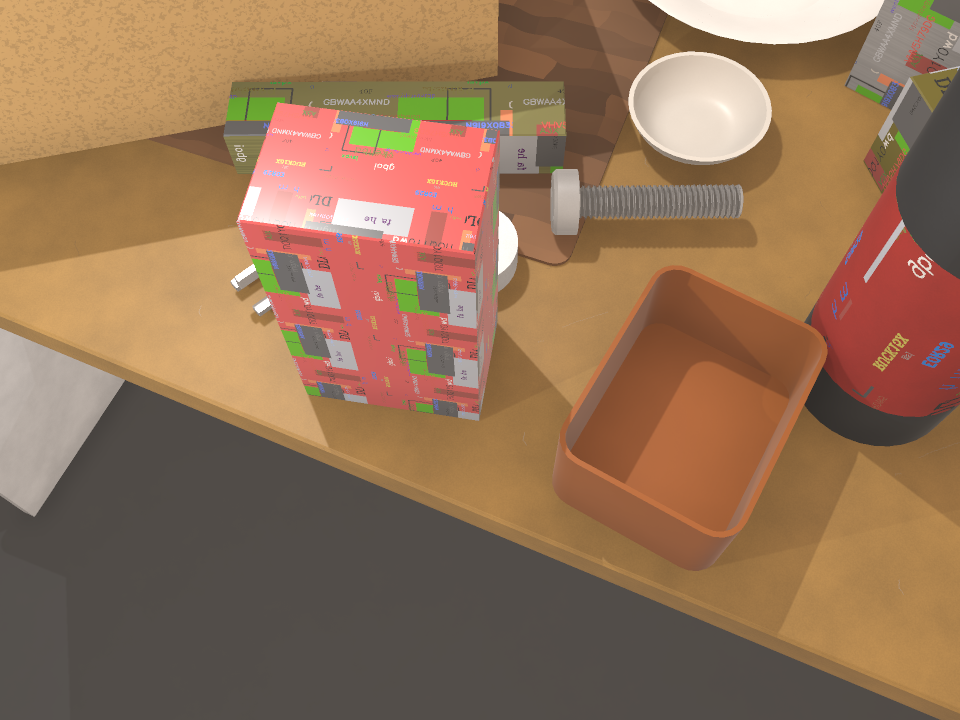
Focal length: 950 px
- camera-nearest of the bolt at column 636, row 201 and the box at column 379, row 254: The box.
- the surface at column 915, row 403 z-depth: 0.455 m.
- farther from viewpoint the surface at column 256, row 635 vs the bowl at column 699, row 107: The surface at column 256, row 635.
- more distant of the surface at column 11, row 342 / the bin at column 686, row 416: The surface at column 11, row 342.
- the surface at column 521, row 128 depth value: 0.554 m.
- the bin at column 686, row 416 to the box at column 379, row 254 dist: 0.214 m.
- the surface at column 353, row 100-the surface at column 237, row 548 closer to camera: The surface at column 353, row 100.
- distance the bowl at column 699, row 107 to the bolt at column 636, row 201: 0.107 m.
